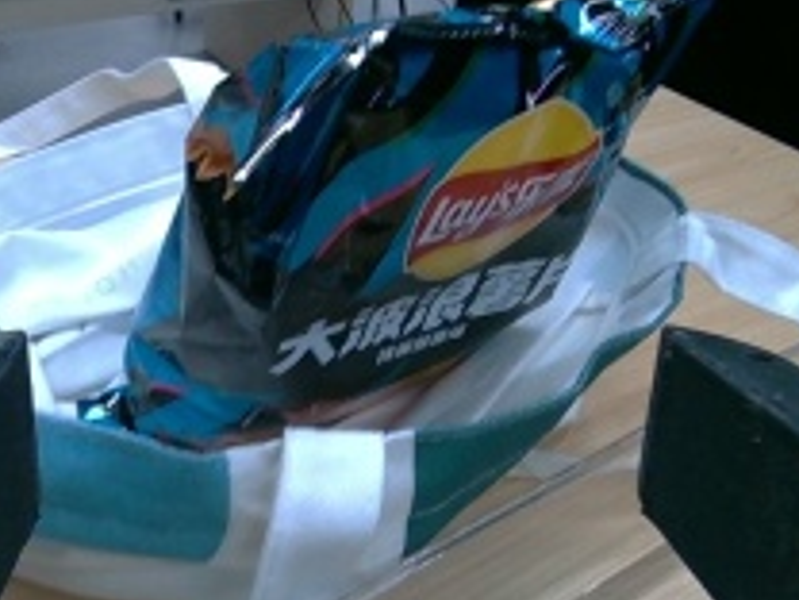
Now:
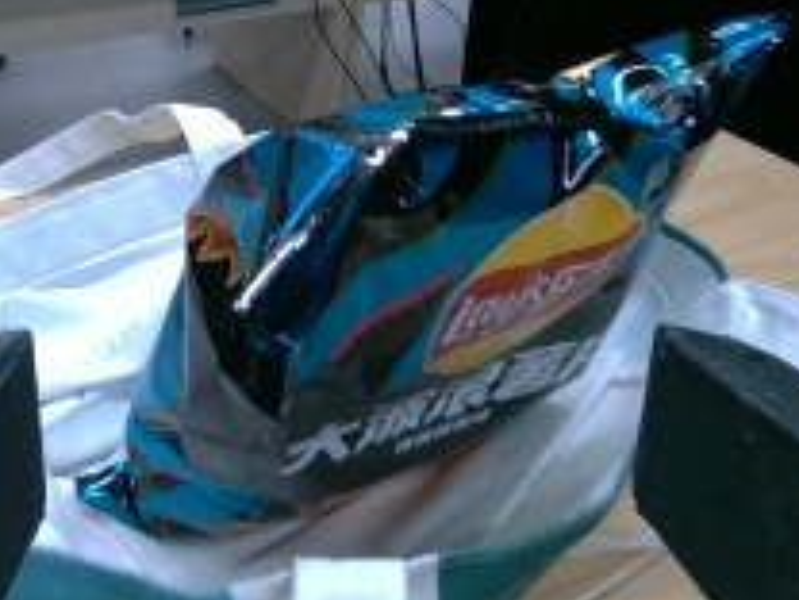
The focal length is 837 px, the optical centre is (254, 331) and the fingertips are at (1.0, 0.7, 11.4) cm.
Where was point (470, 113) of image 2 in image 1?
[445, 23]
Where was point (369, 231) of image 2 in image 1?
[352, 127]
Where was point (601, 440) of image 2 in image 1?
[567, 359]
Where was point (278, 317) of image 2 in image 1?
[270, 218]
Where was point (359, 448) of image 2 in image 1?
[343, 352]
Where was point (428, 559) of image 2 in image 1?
[405, 434]
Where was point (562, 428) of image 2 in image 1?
[532, 348]
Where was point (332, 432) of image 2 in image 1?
[319, 331]
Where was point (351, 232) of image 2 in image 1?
[336, 129]
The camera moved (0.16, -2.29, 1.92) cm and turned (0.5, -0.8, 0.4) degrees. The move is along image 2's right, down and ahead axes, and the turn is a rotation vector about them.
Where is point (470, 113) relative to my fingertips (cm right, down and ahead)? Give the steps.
Match in image 1: (445, 23)
Lens distortion: small
Without the rotation = (445, 23) rotated by (-0.5, 0.8, -0.4) degrees = (455, 29)
Parallax in y = 29 - 113 = -84 px
Pixels from centre = 29 - 331 = -302 px
Depth = (focal length · move down - pixels from centre · move ahead) / parallax = (837 · (-2.29) - (-302) · 1.92) / (-84) = (-1916.73 - (-579.84)) / (-84) = -1336.89 / (-84) = 15.9 cm
Right of the camera = (x - centre x) · depth / focal length = (470 - 254) · 15.9 / 837 = 4.1 cm
Down from the camera = (y - centre y) · depth / focal length = (113 - 331) · 15.9 / 837 = -4.1 cm
Offset = (right, down, depth) - fingertips = (4.1, -4.1, 15.9) - (1.0, 0.7, 11.4) = (3.1, -4.8, 4.5) cm
If I closed now, would that point be between the fingertips? no
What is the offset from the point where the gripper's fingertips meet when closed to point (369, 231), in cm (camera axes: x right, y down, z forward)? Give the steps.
Match in image 1: (352, 127)
Lens distortion: small
Without the rotation = (352, 127) rotated by (-0.5, 0.8, -0.4) degrees = (362, 134)
Parallax in y = 134 - 231 = -97 px
Pixels from centre = 134 - 331 = -197 px
Depth = (focal length · move down - pixels from centre · move ahead) / parallax = (837 · (-2.29) - (-197) · 1.92) / (-97) = (-1916.73 - (-378.24)) / (-97) = -1538.49 / (-97) = 15.9 cm
Right of the camera = (x - centre x) · depth / focal length = (369 - 254) · 15.9 / 837 = 2.2 cm
Down from the camera = (y - centre y) · depth / focal length = (231 - 331) · 15.9 / 837 = -1.9 cm
Offset = (right, down, depth) - fingertips = (2.2, -1.9, 15.9) - (1.0, 0.7, 11.4) = (1.2, -2.6, 4.5) cm
If I closed now, would that point be between the fingertips? no
